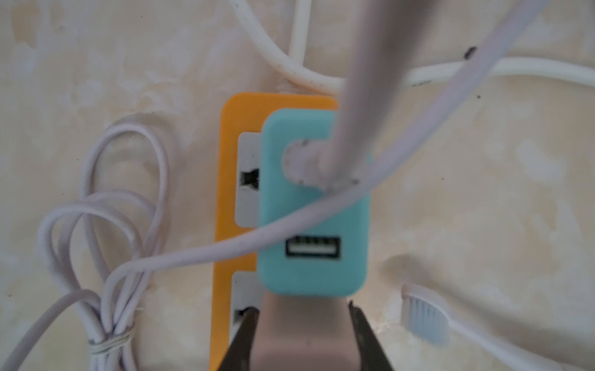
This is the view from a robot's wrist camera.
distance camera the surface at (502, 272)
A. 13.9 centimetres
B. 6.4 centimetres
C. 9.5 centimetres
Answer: A
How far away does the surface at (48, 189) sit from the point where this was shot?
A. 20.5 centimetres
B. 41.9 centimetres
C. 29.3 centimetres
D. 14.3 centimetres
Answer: D
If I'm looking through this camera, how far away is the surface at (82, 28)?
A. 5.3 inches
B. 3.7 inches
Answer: A
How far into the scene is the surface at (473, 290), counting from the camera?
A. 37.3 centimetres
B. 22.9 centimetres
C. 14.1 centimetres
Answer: C
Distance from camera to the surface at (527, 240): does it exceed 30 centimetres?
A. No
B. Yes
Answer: A
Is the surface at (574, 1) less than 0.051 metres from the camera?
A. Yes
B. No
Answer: B
